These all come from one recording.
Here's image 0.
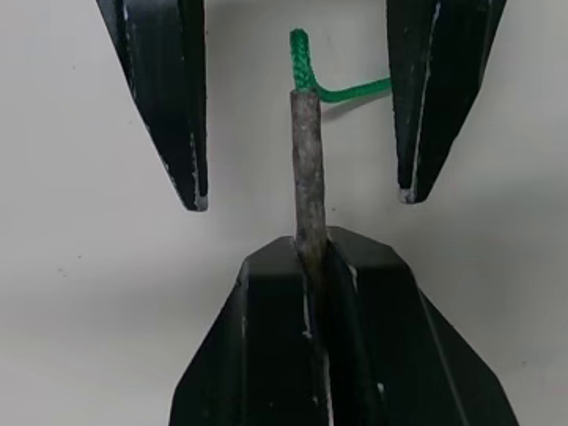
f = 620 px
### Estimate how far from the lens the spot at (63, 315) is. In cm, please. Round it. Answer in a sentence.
In this image, the depth of the spot at (63, 315) is roughly 13 centimeters.

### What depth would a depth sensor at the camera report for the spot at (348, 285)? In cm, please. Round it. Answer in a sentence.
Measured from the camera, the spot at (348, 285) is 8 centimeters away.

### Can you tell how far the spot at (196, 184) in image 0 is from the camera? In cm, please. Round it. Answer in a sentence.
Seen from the camera, the spot at (196, 184) in image 0 lies at a depth of 9 centimeters.

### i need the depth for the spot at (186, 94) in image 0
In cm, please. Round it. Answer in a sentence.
The spot at (186, 94) in image 0 has a depth from the camera of 8 centimeters.

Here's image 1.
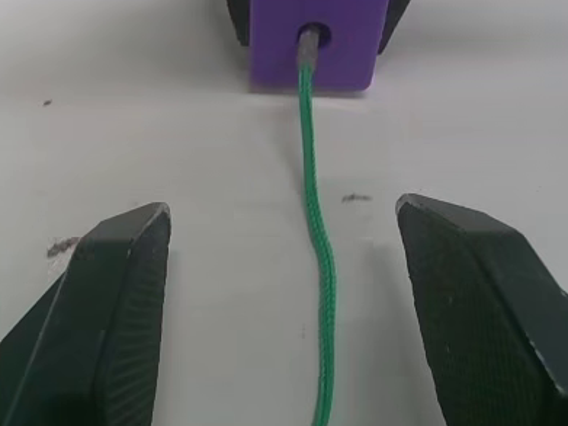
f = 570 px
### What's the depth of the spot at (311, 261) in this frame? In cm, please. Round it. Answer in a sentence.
The depth of the spot at (311, 261) is 12 centimeters.

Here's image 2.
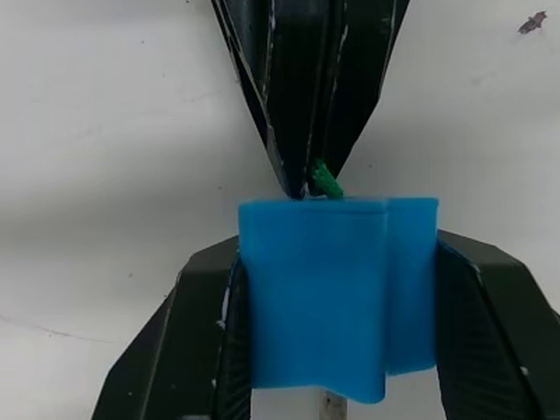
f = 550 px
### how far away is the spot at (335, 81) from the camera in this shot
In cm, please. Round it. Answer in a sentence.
The range from the camera to the spot at (335, 81) is 8 centimeters.

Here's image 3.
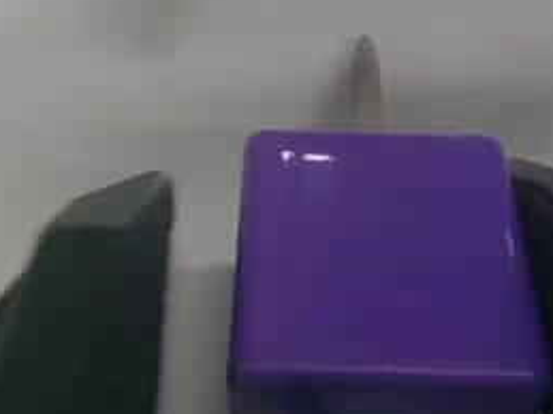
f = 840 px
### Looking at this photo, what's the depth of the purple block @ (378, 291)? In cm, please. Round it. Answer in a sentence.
The distance between the camera and the purple block @ (378, 291) comes out to 8 centimeters.

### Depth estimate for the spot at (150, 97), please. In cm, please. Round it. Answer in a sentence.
Relative to the camera, the spot at (150, 97) sits at a depth of 13 centimeters.

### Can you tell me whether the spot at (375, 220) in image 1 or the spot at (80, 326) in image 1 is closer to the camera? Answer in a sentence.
When the spot at (375, 220) in image 1 and the spot at (80, 326) in image 1 are compared by distance to the camera, the closer is the spot at (80, 326) in image 1.

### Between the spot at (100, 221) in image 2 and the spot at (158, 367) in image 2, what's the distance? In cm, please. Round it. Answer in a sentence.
In the real scene, the spot at (100, 221) in image 2 and the spot at (158, 367) in image 2 are separated by 4 centimeters, point to point.

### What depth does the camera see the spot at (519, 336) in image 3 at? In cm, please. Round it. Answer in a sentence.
Along the camera's viewing axis, the spot at (519, 336) in image 3 is 8 centimeters out.

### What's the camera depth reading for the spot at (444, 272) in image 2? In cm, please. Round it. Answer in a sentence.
The distance from the camera to the spot at (444, 272) in image 2 is 8 centimeters.

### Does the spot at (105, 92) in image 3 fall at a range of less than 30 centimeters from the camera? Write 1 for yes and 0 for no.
1

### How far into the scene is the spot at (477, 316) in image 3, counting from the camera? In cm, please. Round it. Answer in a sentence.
In camera coordinates, the spot at (477, 316) in image 3 has a depth of 8 centimeters.

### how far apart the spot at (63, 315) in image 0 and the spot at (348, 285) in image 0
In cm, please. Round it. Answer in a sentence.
Measured point to point, the spot at (63, 315) in image 0 and the spot at (348, 285) in image 0 are 7 centimeters apart.

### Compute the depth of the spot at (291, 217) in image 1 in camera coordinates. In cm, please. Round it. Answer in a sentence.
The distance from the camera to the spot at (291, 217) in image 1 is 12 centimeters.

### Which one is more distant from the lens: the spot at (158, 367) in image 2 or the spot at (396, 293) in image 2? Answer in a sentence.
Comparing the spot at (396, 293) in image 2 and the spot at (158, 367) in image 2, the more distant object is the spot at (396, 293) in image 2.

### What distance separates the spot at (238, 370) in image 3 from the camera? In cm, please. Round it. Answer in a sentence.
The camera is separated from the spot at (238, 370) in image 3 by 8 centimeters.

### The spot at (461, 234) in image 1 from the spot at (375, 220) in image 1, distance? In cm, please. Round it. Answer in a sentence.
The distance of the spot at (461, 234) in image 1 from the spot at (375, 220) in image 1 is about 4 centimeters.

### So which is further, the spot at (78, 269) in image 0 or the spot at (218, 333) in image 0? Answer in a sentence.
Checking the spot at (78, 269) in image 0 against the spot at (218, 333) in image 0, the farther from the camera turns out to be the spot at (78, 269) in image 0.

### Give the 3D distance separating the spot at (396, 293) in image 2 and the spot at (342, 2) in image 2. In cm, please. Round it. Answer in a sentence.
The distance separating the spot at (396, 293) in image 2 and the spot at (342, 2) in image 2 is roughly 4 centimeters.

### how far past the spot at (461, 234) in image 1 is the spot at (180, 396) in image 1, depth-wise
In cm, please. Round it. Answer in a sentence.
Behind the spot at (461, 234) in image 1, at a greater camera distance, sits the spot at (180, 396) in image 1, by 2 centimeters.

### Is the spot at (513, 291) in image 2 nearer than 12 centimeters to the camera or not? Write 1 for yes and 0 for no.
1

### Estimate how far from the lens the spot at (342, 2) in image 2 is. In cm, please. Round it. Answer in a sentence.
The spot at (342, 2) in image 2 appears at a camera distance of 8 centimeters.

